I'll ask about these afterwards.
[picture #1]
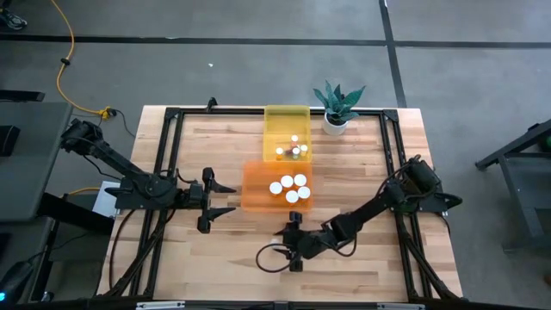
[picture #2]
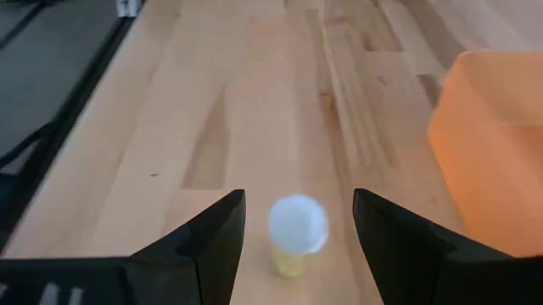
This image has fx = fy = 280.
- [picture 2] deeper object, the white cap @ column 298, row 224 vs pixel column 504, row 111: pixel column 504, row 111
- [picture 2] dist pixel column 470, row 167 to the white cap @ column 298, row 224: 12.8 centimeters
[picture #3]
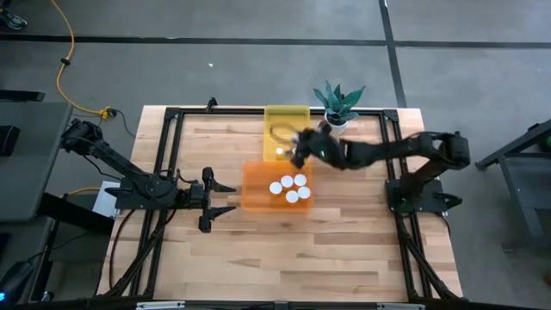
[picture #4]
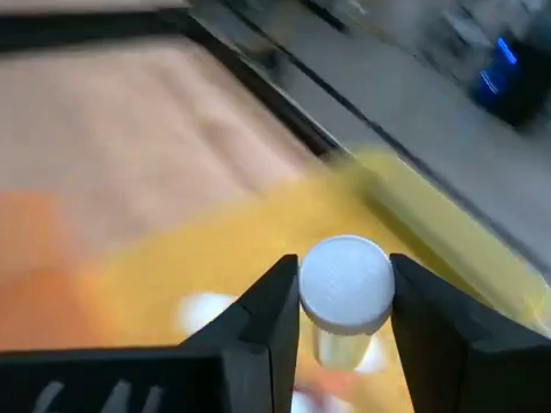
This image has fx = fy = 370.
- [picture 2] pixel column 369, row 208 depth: 8.9 centimeters
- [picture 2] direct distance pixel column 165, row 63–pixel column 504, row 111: 31.2 centimeters
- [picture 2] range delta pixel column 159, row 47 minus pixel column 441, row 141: 8.9 centimeters
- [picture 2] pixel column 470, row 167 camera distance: 17.3 centimeters
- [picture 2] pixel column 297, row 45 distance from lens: 30.1 centimeters
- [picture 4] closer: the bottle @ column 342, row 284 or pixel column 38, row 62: the bottle @ column 342, row 284
